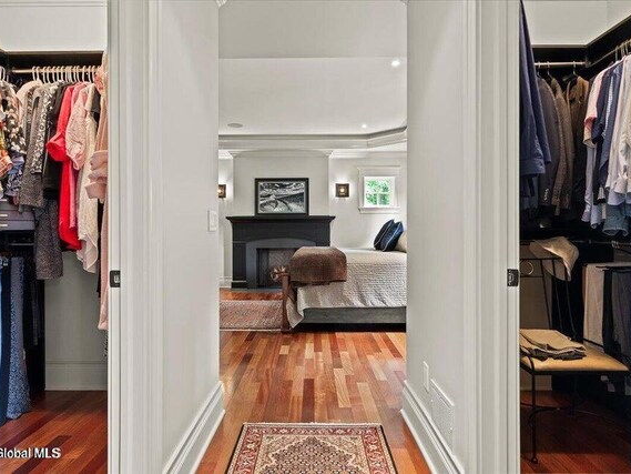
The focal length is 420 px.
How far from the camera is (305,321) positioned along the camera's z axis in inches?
174

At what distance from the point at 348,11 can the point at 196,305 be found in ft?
6.93

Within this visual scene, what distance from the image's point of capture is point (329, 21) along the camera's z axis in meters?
2.86

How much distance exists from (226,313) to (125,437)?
3.95 m

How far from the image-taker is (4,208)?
2.02 metres

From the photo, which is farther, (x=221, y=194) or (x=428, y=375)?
(x=221, y=194)

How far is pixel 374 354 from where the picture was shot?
3.58 m

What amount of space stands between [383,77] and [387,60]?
44 centimetres

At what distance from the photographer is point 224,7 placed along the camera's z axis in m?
2.70

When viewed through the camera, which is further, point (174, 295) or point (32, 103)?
point (32, 103)

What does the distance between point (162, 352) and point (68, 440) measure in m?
0.92

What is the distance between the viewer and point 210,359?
2.15m

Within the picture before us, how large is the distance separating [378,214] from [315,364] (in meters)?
4.73

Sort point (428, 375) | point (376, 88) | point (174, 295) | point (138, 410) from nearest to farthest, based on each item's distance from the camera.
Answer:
point (138, 410) < point (174, 295) < point (428, 375) < point (376, 88)

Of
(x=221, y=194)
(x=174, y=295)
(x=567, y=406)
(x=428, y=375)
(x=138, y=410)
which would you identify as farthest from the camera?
(x=221, y=194)

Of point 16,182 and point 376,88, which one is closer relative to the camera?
point 16,182

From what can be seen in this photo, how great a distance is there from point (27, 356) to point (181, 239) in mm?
1445

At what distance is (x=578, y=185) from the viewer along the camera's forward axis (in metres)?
2.20

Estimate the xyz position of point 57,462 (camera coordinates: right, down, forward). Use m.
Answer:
(-1.09, 0.95, 1.71)

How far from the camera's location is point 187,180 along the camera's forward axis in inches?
69.7

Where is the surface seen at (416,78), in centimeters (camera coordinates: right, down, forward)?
(53, -84, 221)

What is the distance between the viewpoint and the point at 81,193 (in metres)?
2.06

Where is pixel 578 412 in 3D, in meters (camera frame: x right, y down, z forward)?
(1.48, 0.99, 2.38)
